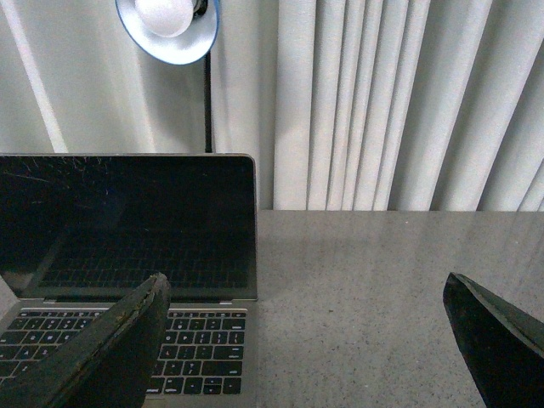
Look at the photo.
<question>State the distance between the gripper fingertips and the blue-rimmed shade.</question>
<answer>371 mm in a straight line.</answer>
